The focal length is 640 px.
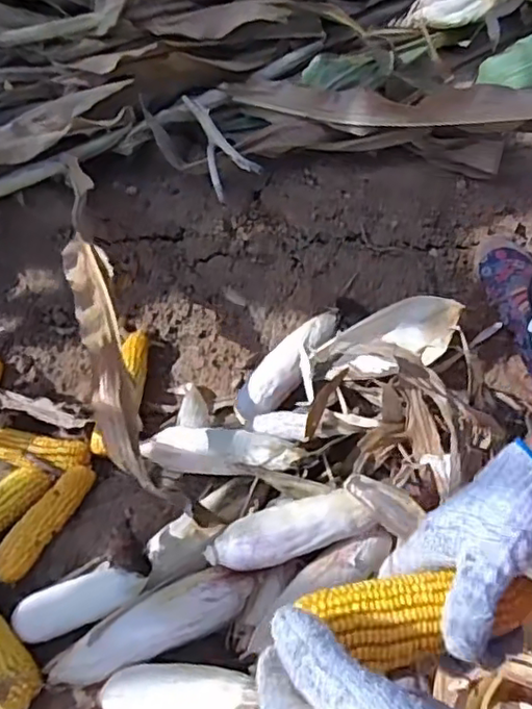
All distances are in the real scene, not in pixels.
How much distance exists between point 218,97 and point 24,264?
412mm

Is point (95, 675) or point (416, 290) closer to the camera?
point (95, 675)

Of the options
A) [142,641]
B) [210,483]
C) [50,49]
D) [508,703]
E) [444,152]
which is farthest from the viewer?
[50,49]

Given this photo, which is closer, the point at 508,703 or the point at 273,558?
the point at 508,703

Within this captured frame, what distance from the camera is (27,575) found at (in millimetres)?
807

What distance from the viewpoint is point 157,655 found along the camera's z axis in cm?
71.1

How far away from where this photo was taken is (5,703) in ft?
2.312

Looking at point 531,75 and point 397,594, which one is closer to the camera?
point 397,594

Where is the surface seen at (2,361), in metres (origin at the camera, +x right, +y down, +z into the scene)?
(-0.394, 0.005, 1.000)

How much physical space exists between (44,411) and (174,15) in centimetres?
64.1

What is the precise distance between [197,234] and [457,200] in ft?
1.322

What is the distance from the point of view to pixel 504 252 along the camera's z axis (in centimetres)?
85.9

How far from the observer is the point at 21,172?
3.200ft

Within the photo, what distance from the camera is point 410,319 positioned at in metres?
0.852

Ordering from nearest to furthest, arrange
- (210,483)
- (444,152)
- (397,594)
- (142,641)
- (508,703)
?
(397,594) < (508,703) < (142,641) < (210,483) < (444,152)

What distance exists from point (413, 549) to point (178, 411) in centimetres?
52.5

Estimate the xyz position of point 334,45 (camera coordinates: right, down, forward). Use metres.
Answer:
(0.115, -0.516, 1.008)

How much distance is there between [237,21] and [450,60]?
0.361m

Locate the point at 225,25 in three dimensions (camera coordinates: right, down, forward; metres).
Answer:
(-0.064, -0.529, 0.979)

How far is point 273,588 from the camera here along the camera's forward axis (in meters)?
0.730

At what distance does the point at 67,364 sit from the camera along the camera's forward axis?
987 mm

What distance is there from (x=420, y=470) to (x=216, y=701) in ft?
1.058

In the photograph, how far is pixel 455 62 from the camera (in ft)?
3.351
